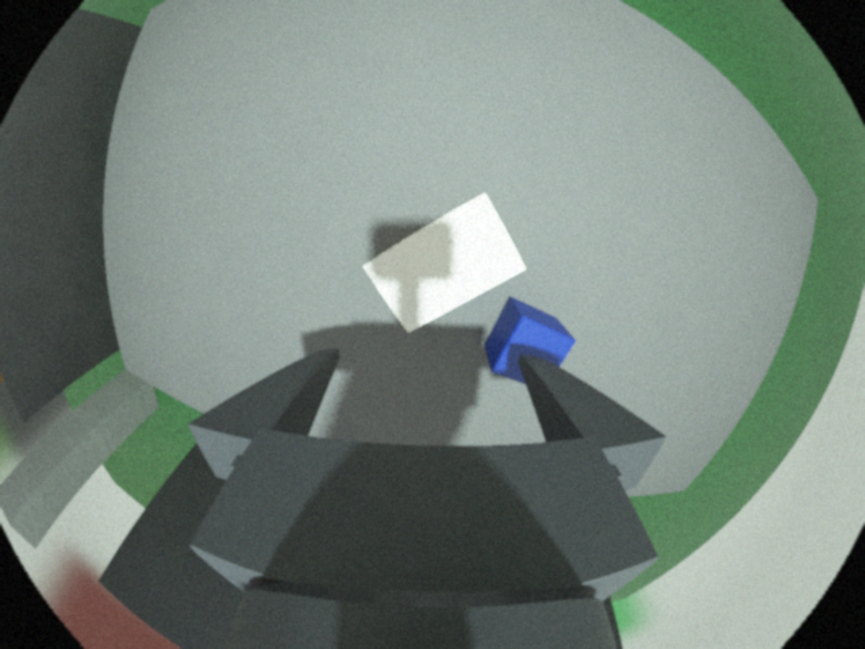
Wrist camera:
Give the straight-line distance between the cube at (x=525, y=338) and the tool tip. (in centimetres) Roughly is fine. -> 6
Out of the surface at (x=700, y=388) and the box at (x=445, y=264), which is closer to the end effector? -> box at (x=445, y=264)
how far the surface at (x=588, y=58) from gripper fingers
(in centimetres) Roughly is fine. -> 24
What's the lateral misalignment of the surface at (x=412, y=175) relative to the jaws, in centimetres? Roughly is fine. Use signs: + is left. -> +1
